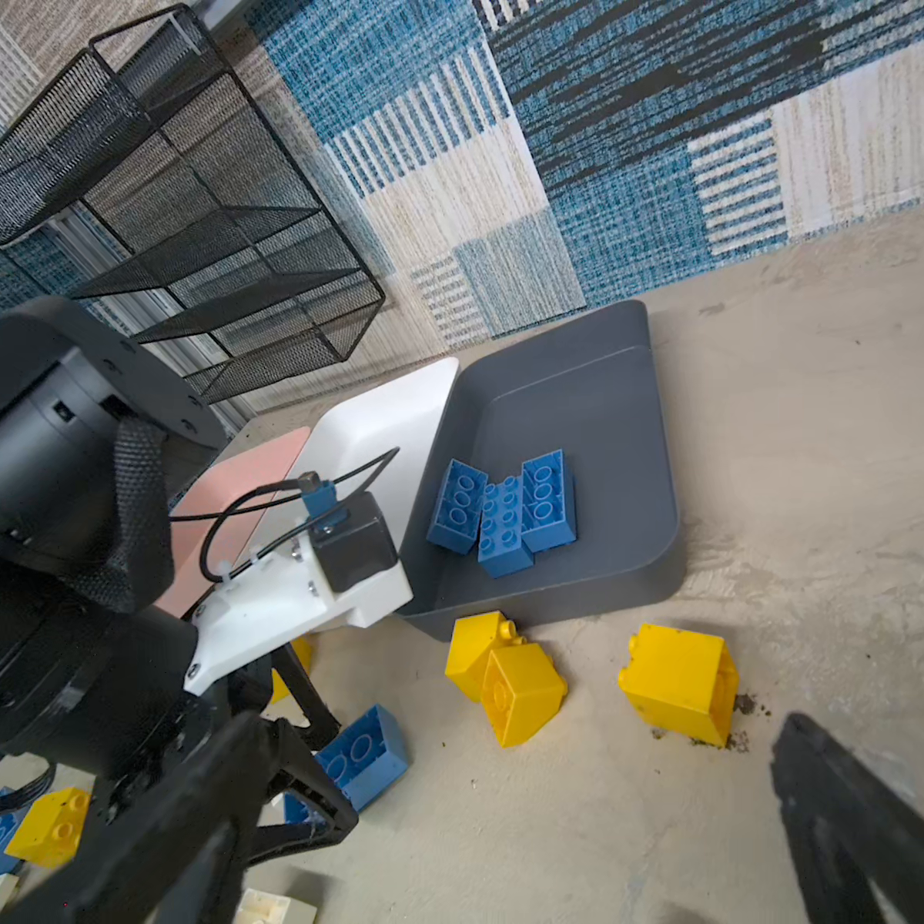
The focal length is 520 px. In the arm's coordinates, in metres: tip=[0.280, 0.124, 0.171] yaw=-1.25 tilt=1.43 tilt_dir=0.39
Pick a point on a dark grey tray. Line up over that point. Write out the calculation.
Dark grey tray: pixel (564, 393)
Where the gripper would land: below the image
Offset right in the image ~ -0.021 m
Offset up in the image ~ 0.362 m
Image right, in the arm's axes = (cos(yaw), sin(yaw)) = (cos(-1.25), sin(-1.25)) = (0.315, -0.949)
Image up, in the arm's axes = (-sin(yaw), cos(yaw)) = (0.949, 0.315)
Move = offset right * image right + offset up * image up = -0.021 * (0.315, -0.949) + 0.362 * (0.949, 0.315) = (0.337, 0.134) m
Target = tip + move = (0.280, 0.124) + (0.337, 0.134) = (0.617, 0.258) m
Distance to move = sqrt(0.337**2 + 0.134**2) = 0.363 m
Already lined up (within 0.02 m)? 0.363 >= 0.02, so no
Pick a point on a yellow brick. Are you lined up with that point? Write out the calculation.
Yellow brick: pixel (523, 681)
Where the gripper would land: below the image
Offset right in the image ~ -0.058 m
Offset up in the image ~ 0.101 m
Image right, in the arm's axes = (cos(yaw), sin(yaw)) = (cos(-1.25), sin(-1.25)) = (0.315, -0.949)
Image up, in the arm's axes = (-sin(yaw), cos(yaw)) = (0.949, 0.315)
Move = offset right * image right + offset up * image up = -0.058 * (0.315, -0.949) + 0.101 * (0.949, 0.315) = (0.078, 0.087) m
Target = tip + move = (0.280, 0.124) + (0.078, 0.087) = (0.358, 0.211) m
Distance to move = sqrt(0.078**2 + 0.087**2) = 0.117 m
Lined up (within 0.02 m)? 0.117 >= 0.02, so no
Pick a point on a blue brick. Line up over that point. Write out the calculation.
Blue brick: pixel (462, 489)
Where the gripper would land: below the image
Offset right in the image ~ -0.104 m
Offset up in the image ~ 0.256 m
Image right, in the arm's axes = (cos(yaw), sin(yaw)) = (cos(-1.25), sin(-1.25)) = (0.315, -0.949)
Image up, in the arm's axes = (-sin(yaw), cos(yaw)) = (0.949, 0.315)
Move = offset right * image right + offset up * image up = -0.104 * (0.315, -0.949) + 0.256 * (0.949, 0.315) = (0.210, 0.179) m
Target = tip + move = (0.280, 0.124) + (0.210, 0.179) = (0.490, 0.303) m
Distance to move = sqrt(0.210**2 + 0.179**2) = 0.276 m
Already lined up (within 0.02 m)? 0.276 >= 0.02, so no
